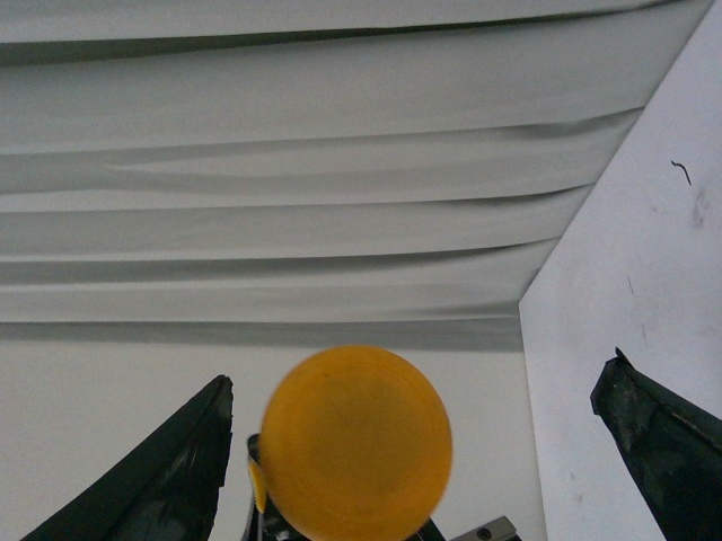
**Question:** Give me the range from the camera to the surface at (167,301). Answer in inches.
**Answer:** 28.8 in

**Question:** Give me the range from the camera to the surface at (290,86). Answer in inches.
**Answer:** 13.4 in

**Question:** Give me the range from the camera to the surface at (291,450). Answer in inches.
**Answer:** 3.4 in

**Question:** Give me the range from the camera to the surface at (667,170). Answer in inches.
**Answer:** 15.0 in

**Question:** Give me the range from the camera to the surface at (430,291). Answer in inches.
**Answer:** 29.4 in

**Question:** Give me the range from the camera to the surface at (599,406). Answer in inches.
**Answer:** 4.1 in

